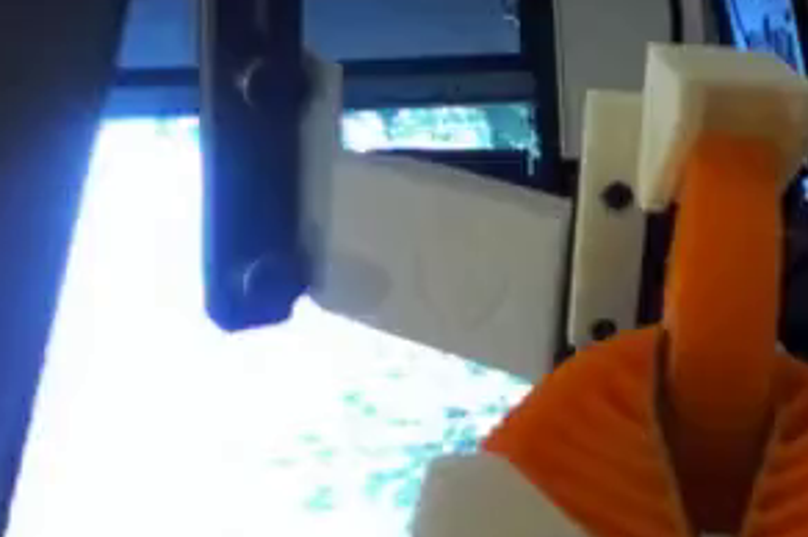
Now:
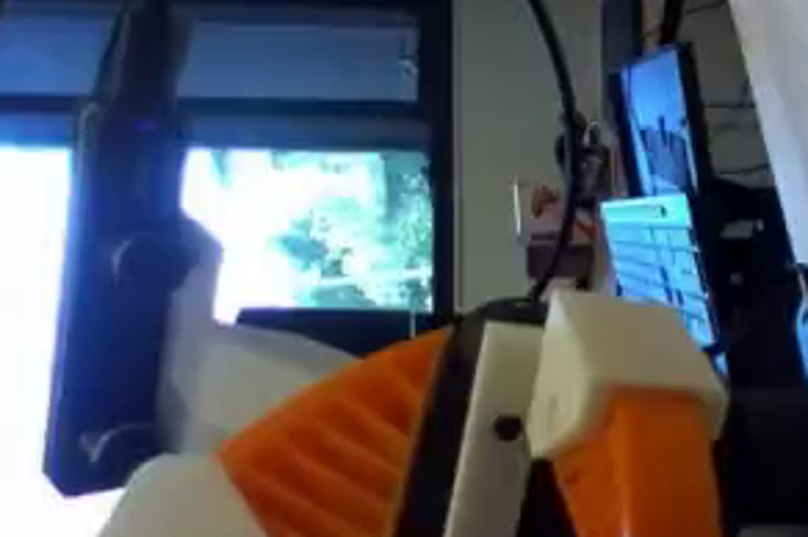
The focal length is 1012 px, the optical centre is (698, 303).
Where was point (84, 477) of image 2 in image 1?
[241, 309]
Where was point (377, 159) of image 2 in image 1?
[483, 114]
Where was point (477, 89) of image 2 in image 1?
[579, 37]
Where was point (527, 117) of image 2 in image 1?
[629, 61]
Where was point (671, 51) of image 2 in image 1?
out of view
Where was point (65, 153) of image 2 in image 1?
[197, 122]
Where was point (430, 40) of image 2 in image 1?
out of view
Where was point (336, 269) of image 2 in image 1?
hidden
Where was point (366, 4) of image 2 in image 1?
out of view
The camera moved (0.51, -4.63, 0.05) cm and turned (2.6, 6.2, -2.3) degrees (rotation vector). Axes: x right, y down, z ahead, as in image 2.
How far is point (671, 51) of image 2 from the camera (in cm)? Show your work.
Same point in image 1: out of view, so can't triangulate
Depth by eye ≈ 83.6 cm
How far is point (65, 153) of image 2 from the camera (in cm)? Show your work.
Same point in image 1: (197, 122)
Lens distortion: small
Without the rotation = (197, 122) rotated by (-2.6, -6.2, 2.3) degrees = (64, 136)
Shift in y = 136 - 153 = -17 px
Pixels from centre = 136 - 303 = -167 px
Depth = (focal length · move down - pixels from centre · move ahead) / shift = (1012 · (-4.63) - (-167) · 0.05) / (-17) = (-4685.56 - (-8.35)) / (-17) = -4677.21 / (-17) = 275.1 cm
